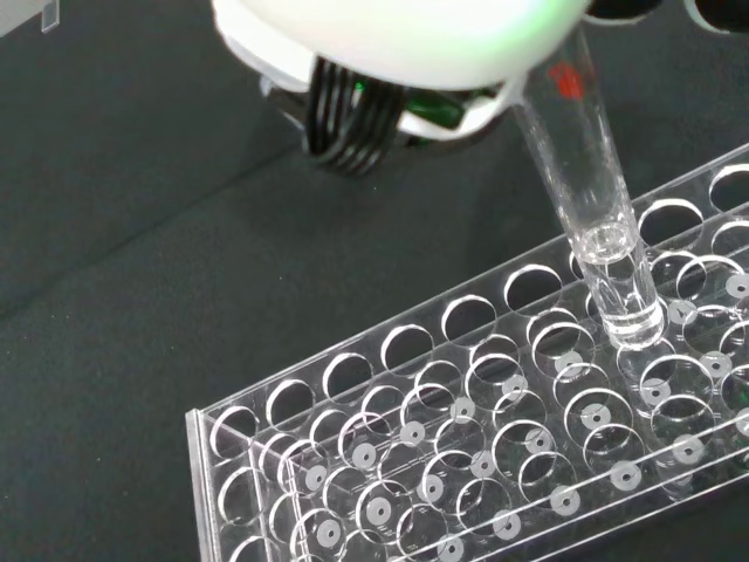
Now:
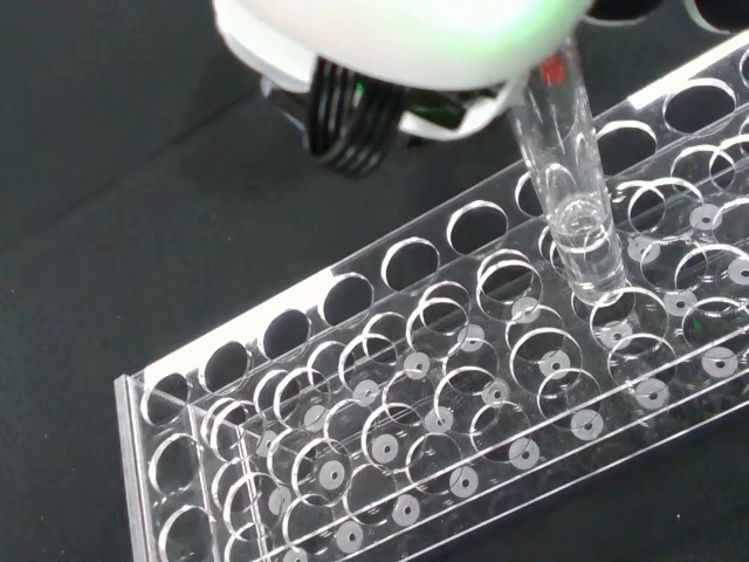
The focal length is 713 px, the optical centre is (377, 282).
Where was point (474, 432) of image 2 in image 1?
[523, 481]
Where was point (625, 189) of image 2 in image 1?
[669, 257]
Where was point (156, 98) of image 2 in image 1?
[212, 141]
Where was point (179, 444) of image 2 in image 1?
[244, 477]
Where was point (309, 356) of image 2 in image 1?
[364, 398]
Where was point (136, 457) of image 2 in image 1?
[206, 487]
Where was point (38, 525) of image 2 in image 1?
[89, 545]
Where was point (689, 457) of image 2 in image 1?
[723, 511]
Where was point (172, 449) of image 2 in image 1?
[237, 482]
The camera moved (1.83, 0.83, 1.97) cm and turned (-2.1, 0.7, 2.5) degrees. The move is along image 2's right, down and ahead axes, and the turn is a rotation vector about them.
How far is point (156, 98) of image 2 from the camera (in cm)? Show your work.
Same point in image 1: (212, 141)
Lens distortion: small
Corrected for the turn = (212, 141) rotated by (2.1, -0.7, -2.5) degrees = (195, 121)
Parallax in x = 195 − 156 = 39 px
Pixels from centre = 195 − 377 = -182 px
Depth = (focal length × move right − pixels from centre × move ahead) ÷ parallax = (713 × 1.83 − (-182) × 1.97) ÷ 39 = (1304.79 − (-358.54)) ÷ 39 = 1663.33 ÷ 39 = 42.6 cm
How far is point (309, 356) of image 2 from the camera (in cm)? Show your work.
Same point in image 1: (364, 398)
Lens distortion: small
Corrected for the turn = (364, 398) rotated by (2.1, -0.7, -2.5) degrees = (360, 372)
Parallax in x = 360 − 309 = 51 px
Pixels from centre = 360 − 377 = -17 px
Depth = (focal length × move right − pixels from centre × move ahead) ÷ parallax = (713 × 1.83 − (-17) × 1.97) ÷ 51 = (1304.79 − (-33.49)) ÷ 51 = 1338.28 ÷ 51 = 26.2 cm
